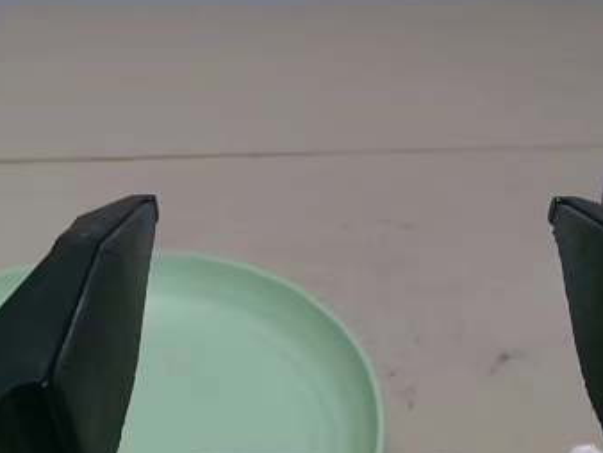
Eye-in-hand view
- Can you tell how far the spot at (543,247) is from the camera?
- Approx. 37.0 cm
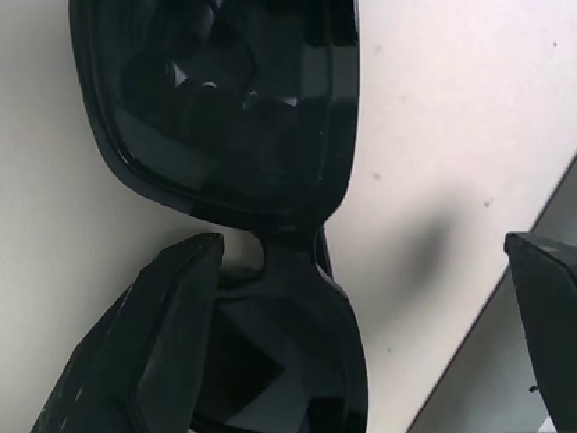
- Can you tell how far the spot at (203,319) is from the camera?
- Approx. 11.1 cm
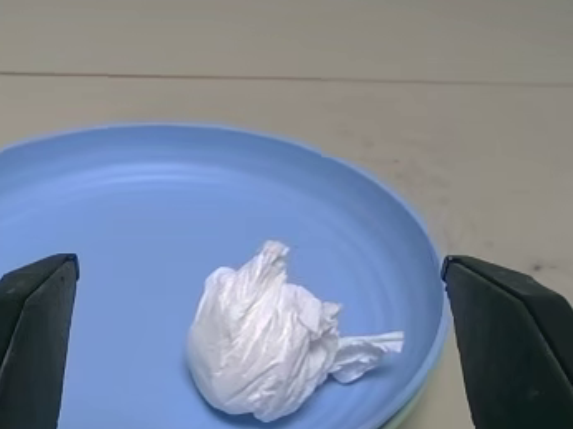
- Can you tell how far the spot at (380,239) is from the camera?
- Approx. 23.9 cm
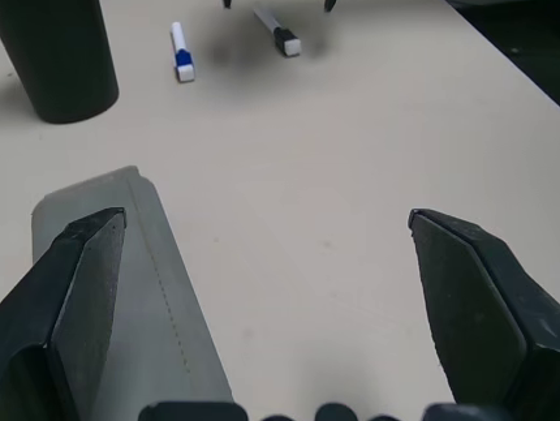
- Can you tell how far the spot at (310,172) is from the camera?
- Approx. 26.6 cm
